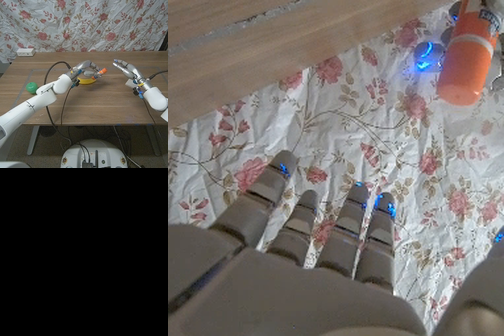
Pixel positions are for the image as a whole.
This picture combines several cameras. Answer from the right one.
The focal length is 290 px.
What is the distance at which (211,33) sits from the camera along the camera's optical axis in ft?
1.076

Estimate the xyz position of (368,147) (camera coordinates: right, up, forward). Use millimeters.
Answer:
(74, 40, 645)

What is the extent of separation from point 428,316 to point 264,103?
0.572 metres

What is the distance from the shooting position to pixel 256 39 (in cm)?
39.5

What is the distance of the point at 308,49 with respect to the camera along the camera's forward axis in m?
0.534

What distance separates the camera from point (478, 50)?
0.171 metres

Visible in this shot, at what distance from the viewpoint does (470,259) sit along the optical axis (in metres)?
0.685

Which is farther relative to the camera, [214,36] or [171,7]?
[214,36]

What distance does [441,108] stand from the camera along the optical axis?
2.264ft

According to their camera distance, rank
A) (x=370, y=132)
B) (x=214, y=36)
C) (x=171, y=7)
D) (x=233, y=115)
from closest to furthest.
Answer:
(x=171, y=7) → (x=214, y=36) → (x=233, y=115) → (x=370, y=132)

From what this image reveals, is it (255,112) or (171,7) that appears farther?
(255,112)

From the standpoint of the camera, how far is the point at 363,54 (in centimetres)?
67.1

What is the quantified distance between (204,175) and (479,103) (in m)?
0.632

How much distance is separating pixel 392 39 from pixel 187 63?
18.69 inches

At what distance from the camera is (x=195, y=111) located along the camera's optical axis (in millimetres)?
522

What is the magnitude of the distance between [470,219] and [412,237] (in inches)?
6.21

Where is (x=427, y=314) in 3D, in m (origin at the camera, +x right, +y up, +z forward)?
(0.218, -0.324, 0.659)

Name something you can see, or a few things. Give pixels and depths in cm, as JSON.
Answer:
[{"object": "capped stick", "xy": [467, 58], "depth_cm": 17.2}]
